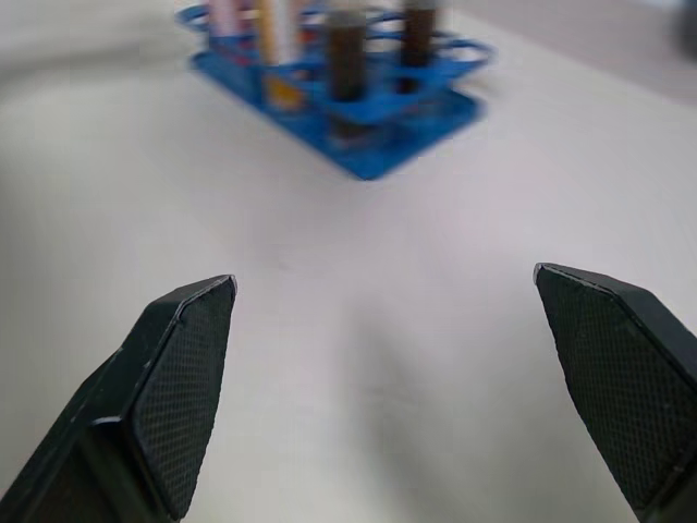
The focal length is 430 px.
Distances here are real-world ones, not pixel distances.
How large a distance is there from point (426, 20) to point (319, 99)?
81mm

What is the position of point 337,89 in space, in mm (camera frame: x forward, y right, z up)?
(255, -3, 101)

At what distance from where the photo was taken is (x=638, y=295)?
7.3 centimetres

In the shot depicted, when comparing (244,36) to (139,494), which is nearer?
(139,494)

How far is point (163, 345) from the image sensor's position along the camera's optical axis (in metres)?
0.065

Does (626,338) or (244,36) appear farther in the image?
(244,36)

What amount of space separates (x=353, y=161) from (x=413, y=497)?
195mm

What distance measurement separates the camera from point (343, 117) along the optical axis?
9.92 inches

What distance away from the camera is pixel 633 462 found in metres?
0.067

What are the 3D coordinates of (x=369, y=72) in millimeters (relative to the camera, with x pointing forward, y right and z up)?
(253, 16, 111)

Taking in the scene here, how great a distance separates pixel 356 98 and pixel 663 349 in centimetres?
22.9

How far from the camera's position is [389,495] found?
0.467ft

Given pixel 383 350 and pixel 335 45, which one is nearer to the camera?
pixel 383 350

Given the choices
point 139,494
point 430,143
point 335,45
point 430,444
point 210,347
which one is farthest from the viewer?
point 430,143

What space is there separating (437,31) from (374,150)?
0.083 meters

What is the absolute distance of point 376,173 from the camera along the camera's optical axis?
0.894 ft

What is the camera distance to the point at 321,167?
0.283m

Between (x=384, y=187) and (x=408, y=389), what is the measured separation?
13.6 centimetres

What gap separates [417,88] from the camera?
0.270 metres

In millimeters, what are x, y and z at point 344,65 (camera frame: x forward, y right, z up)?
(244, 1, 111)

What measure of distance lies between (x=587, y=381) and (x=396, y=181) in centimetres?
20.3

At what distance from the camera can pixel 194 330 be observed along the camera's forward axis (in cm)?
7.6

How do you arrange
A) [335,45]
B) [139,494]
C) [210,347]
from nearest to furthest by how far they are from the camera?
[139,494]
[210,347]
[335,45]
